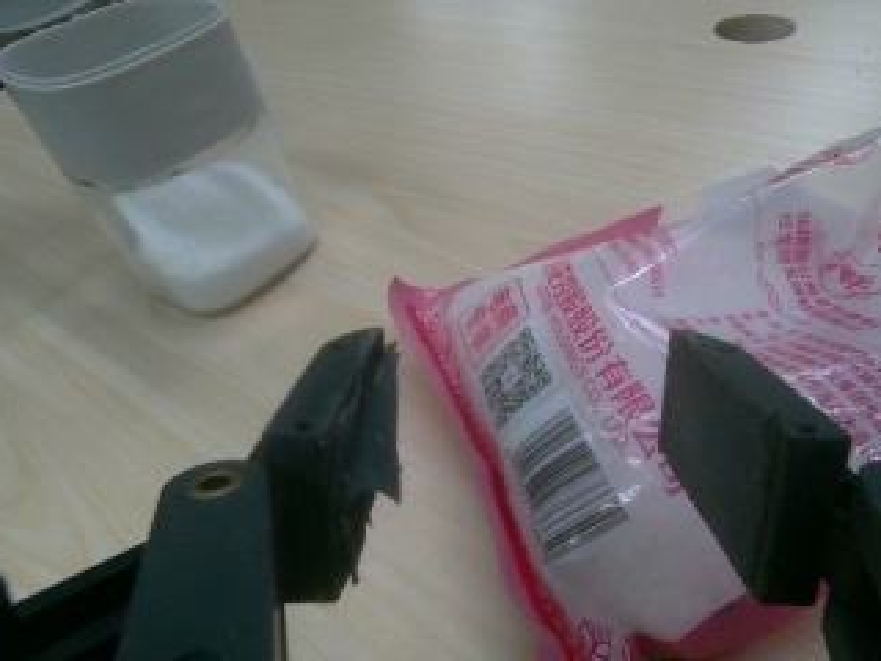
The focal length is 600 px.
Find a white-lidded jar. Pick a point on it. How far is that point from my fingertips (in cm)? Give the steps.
Where the fingertips would meet: pixel (516, 365), depth: about 11.2 cm
White-lidded jar: pixel (128, 81), depth: about 19.0 cm
Forward = object depth - fingertip depth = 19.0 - 11.2 = 7.8 cm
Right of the fingertips: about -11.8 cm
Down from the fingertips: about -8.6 cm
Distance = sqrt(forward^2 + right^2 + down^2) = sqrt(7.8^2 + (-11.8)^2 + (-8.6)^2) = 16.6 cm
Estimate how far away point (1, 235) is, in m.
0.340
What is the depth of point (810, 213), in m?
0.161
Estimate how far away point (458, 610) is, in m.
0.158
